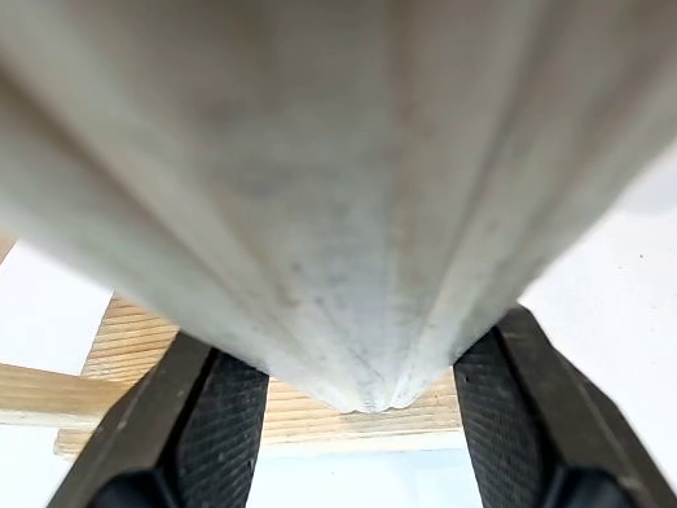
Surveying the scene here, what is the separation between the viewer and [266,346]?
0.068 meters

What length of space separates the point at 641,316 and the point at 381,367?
7.78 inches

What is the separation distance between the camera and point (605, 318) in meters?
0.202

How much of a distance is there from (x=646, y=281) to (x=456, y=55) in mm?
238

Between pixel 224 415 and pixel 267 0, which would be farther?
pixel 224 415

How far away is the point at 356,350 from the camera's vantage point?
0.218ft

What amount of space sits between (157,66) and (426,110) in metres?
0.025

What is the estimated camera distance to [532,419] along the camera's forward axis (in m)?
0.057

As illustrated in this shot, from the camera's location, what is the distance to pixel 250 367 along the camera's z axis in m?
0.079

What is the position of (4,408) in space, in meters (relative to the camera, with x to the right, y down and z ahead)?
(-0.128, 0.059, 0.151)

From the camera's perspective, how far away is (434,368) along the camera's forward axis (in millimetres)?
78

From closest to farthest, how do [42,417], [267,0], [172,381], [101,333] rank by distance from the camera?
[267,0] < [172,381] < [42,417] < [101,333]

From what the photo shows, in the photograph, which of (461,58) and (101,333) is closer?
(461,58)

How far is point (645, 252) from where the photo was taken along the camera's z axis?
22.0cm

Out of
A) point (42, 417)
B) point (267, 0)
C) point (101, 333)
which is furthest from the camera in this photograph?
point (101, 333)

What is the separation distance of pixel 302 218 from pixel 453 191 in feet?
0.058

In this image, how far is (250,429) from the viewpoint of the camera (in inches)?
3.11

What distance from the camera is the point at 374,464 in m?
0.177

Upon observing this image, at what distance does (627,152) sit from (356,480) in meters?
0.176

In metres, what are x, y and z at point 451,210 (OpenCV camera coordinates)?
(0.013, -0.005, 0.046)

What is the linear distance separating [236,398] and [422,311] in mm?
39

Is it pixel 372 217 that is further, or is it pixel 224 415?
pixel 224 415

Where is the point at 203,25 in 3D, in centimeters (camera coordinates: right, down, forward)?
(-1.1, -1.9, 3.5)
